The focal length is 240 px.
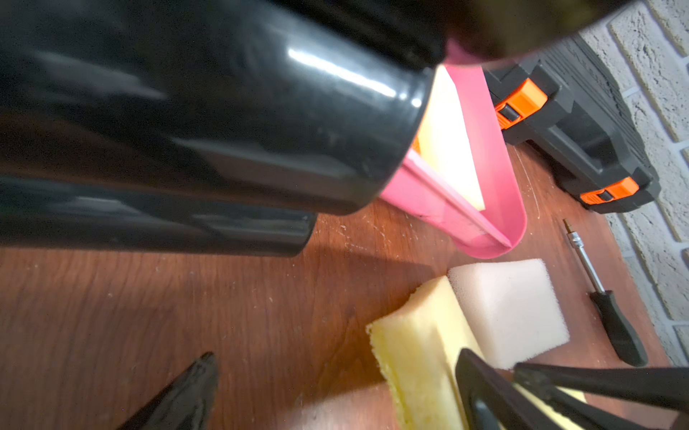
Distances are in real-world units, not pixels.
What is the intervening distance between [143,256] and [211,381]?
6.6 centimetres

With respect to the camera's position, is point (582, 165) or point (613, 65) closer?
point (582, 165)

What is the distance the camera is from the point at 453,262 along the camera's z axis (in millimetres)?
211

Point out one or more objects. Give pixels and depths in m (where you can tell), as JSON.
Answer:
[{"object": "white sponge", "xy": [511, 309], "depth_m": 0.189}, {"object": "flat yellow sponge", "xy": [413, 353]}]

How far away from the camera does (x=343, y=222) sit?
0.559 ft

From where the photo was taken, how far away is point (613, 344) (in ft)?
0.974

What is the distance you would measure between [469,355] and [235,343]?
105 mm

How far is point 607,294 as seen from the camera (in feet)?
0.990

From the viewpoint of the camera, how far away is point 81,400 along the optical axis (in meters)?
0.093

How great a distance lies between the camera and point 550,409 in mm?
129

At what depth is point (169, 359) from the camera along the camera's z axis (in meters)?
0.108

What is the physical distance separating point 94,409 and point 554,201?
0.488 metres

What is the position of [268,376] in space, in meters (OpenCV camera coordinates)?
(-0.036, 0.073, 0.123)

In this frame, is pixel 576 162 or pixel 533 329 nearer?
pixel 533 329

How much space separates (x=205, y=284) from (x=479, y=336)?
18.2 cm

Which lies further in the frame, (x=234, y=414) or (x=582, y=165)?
(x=582, y=165)

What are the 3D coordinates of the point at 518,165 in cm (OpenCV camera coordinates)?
(24.4, -7.2, 32.8)

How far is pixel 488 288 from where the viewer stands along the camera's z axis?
18.6 centimetres
